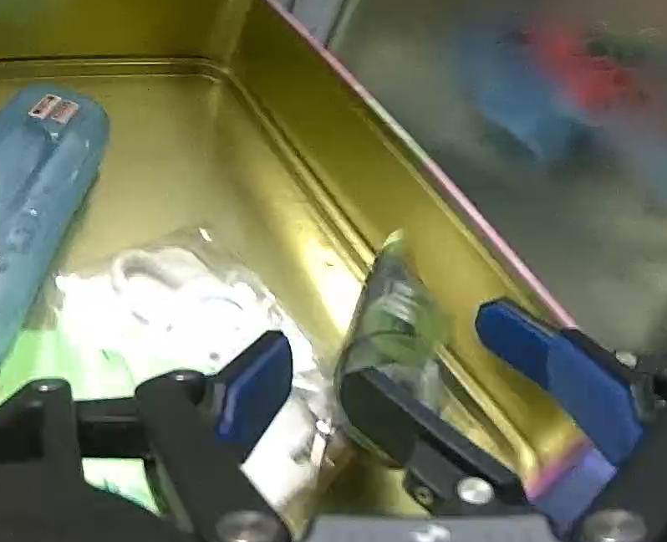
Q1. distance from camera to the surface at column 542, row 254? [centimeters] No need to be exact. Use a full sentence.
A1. The surface at column 542, row 254 appears at a camera distance of 44 cm.

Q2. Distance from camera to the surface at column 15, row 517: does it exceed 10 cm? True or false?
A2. false

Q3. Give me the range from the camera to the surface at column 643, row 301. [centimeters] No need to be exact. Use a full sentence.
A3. The estimated depth of the surface at column 643, row 301 from the camera is 40 cm.

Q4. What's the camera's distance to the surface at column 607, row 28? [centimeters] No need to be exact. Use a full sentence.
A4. The range from the camera to the surface at column 607, row 28 is 34 cm.

